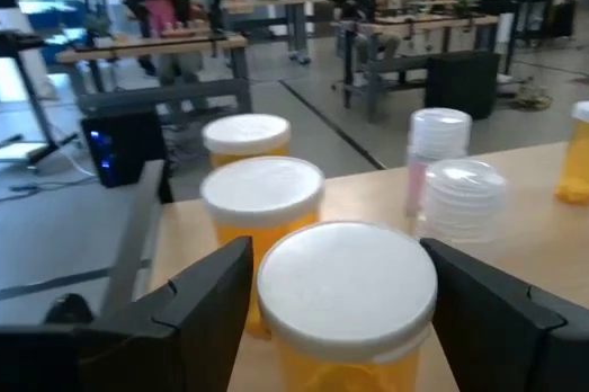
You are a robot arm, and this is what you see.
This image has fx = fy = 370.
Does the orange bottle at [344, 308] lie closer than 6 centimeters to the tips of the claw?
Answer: yes
